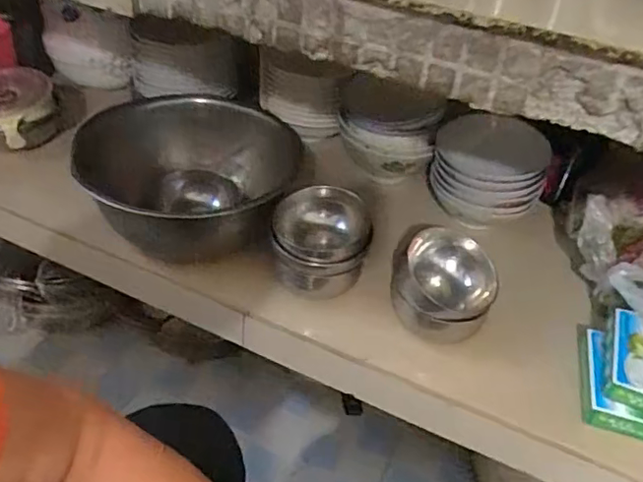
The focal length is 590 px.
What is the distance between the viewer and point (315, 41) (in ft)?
1.577

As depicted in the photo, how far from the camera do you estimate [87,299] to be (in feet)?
3.307

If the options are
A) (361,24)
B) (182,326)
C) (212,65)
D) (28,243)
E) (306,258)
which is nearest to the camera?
(361,24)

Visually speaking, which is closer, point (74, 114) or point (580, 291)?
point (580, 291)

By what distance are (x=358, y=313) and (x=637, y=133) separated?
0.372 metres

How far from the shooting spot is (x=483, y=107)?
45.5cm

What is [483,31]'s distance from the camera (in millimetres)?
422

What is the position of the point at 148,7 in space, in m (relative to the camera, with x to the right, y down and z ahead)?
(-0.156, -0.211, 0.529)

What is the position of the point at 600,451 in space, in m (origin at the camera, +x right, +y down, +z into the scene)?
(0.283, 0.214, 0.594)

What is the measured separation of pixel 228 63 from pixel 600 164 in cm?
57.2

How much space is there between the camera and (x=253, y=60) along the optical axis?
2.902 feet

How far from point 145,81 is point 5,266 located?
393 millimetres

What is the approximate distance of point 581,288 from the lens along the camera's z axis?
841 mm

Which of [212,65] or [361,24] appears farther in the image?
[212,65]

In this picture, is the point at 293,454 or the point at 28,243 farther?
the point at 293,454

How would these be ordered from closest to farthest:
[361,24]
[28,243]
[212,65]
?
[361,24]
[28,243]
[212,65]

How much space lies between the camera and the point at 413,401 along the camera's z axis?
2.143 ft

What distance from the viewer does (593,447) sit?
1.967 ft

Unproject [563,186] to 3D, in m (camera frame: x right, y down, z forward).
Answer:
(0.373, -0.084, 0.903)

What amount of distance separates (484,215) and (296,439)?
0.507 metres

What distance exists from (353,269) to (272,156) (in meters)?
0.275

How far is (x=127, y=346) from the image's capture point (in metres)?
1.035

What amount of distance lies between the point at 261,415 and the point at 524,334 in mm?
465
